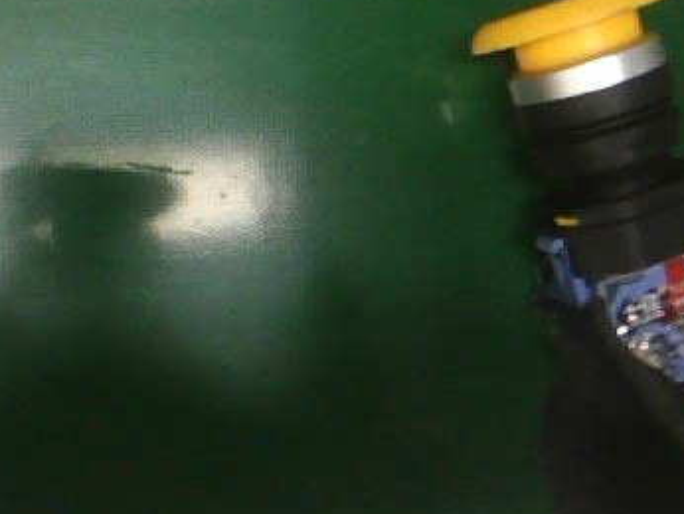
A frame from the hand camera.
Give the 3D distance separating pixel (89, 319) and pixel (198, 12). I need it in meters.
0.068 m

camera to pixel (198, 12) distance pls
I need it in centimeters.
20.0 cm

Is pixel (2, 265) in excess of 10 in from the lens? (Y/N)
N

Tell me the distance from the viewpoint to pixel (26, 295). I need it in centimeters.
19.6 cm

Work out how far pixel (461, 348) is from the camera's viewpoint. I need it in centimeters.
21.8 cm

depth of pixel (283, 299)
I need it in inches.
8.2 in

